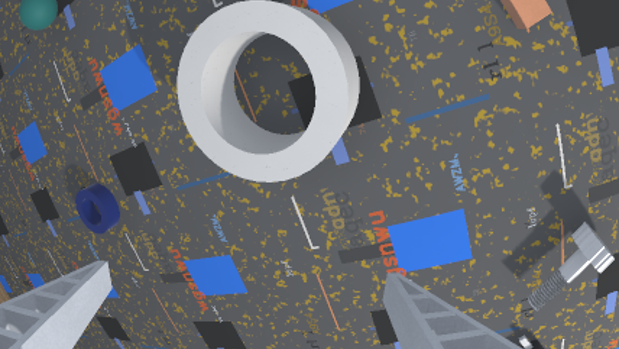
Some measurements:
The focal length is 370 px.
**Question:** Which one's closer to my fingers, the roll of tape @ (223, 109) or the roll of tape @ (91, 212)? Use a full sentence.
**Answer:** Of the roll of tape @ (223, 109) and the roll of tape @ (91, 212), the manipulator's fingertips sit nearer to the roll of tape @ (223, 109).

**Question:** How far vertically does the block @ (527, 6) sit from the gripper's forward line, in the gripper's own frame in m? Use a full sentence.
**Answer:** The up/down offset of the block @ (527, 6) from the tool axis, in the tool frame, is 0.121 m up.

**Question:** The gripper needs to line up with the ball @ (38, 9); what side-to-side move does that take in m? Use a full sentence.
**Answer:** Centering the tool tip on the ball @ (38, 9) calls for a sideways translation of 0.220 m left.

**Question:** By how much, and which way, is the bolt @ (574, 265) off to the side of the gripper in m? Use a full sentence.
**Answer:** The side-to-side move that centers the gripper on the bolt @ (574, 265) is 0.228 m right.

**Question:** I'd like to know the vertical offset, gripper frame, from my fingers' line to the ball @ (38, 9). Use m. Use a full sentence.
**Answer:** On the wrist cam picture, the ball @ (38, 9) is away from where the fingers aim, vertically, by 0.150 m up.

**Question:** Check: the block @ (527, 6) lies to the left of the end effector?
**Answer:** No

